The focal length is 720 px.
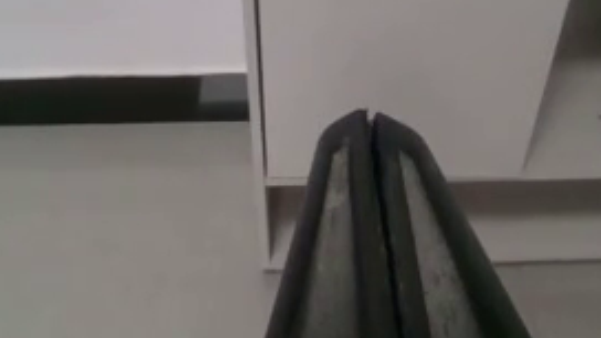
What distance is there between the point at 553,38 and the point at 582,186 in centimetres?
27.2

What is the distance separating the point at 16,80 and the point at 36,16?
83 mm

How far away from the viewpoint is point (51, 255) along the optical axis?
0.702 m

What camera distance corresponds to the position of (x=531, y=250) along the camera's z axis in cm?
70.0

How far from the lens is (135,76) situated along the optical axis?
79.8 centimetres

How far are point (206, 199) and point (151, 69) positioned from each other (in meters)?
0.163

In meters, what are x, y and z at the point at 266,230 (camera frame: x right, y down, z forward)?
(-0.032, 0.055, 0.645)

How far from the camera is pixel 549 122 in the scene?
2.159ft

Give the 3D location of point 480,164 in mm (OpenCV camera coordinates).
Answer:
(147, -4, 595)

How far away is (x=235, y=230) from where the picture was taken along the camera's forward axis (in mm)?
727

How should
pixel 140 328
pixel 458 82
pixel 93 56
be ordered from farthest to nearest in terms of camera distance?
pixel 93 56 → pixel 140 328 → pixel 458 82

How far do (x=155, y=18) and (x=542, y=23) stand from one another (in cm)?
41.5

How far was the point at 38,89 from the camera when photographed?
802 millimetres

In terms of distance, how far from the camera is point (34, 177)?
2.536 ft

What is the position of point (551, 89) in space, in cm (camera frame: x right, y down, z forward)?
(23.9, -7.6, 68.9)

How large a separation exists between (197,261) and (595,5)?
1.616 ft

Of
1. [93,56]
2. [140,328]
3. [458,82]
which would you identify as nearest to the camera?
[458,82]

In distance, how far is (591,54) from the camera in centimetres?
72.2

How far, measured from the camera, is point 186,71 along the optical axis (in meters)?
0.800

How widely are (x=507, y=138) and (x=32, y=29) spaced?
0.500 m

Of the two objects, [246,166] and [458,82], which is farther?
[246,166]

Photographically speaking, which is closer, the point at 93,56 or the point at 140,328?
the point at 140,328

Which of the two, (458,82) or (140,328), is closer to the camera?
(458,82)
